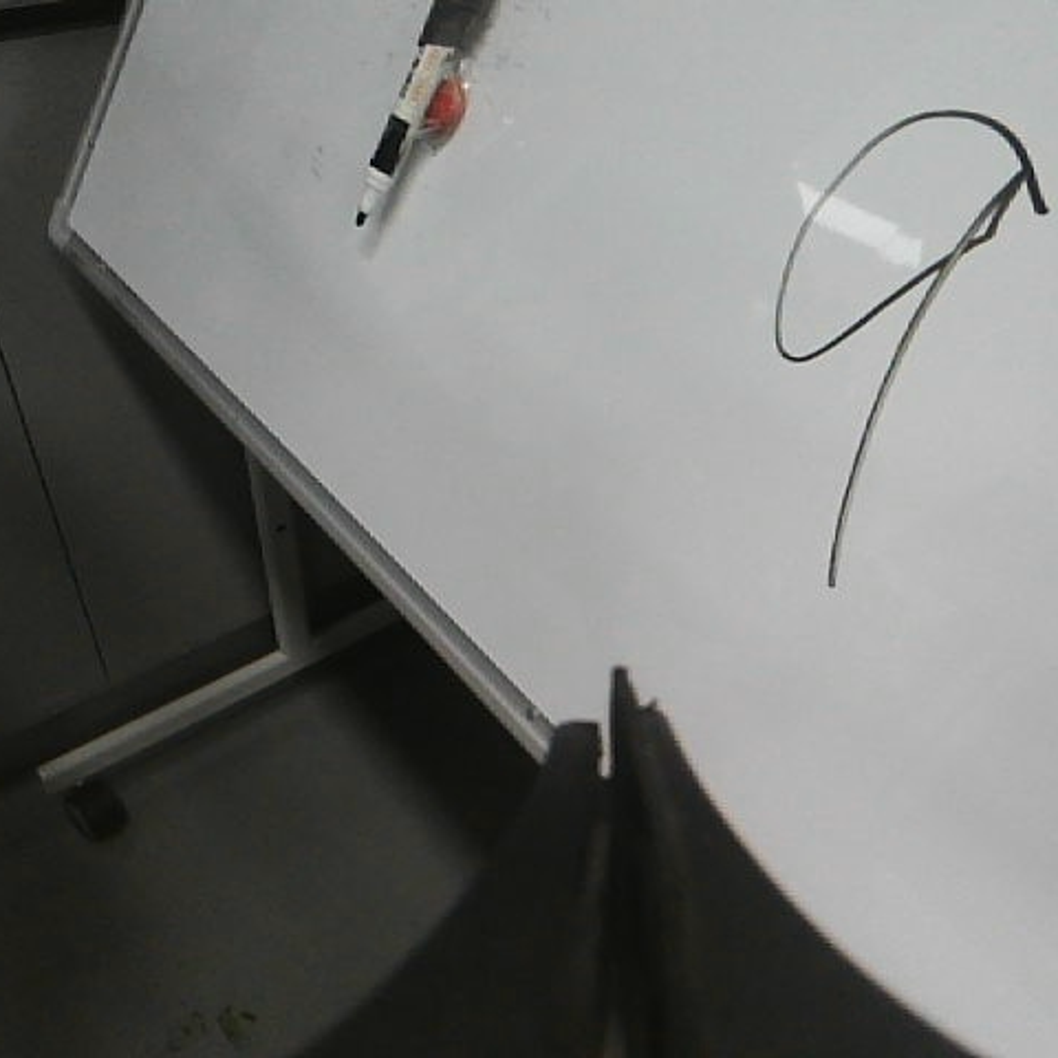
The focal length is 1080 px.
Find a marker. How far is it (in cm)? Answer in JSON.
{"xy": [439, 45], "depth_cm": 52.9}
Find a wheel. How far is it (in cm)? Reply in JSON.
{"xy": [98, 810], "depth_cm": 118.9}
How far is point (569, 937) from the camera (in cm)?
7.4
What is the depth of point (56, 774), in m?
1.144
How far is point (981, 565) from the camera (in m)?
0.373
